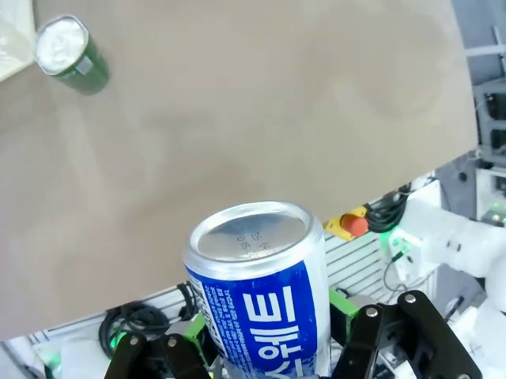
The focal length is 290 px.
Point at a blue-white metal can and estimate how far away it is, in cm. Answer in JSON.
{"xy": [255, 254], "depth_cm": 8.7}
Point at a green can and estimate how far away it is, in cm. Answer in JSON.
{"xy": [67, 54], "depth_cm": 17.6}
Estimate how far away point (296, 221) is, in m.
0.100
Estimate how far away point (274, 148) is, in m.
0.387
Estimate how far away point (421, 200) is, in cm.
64.2
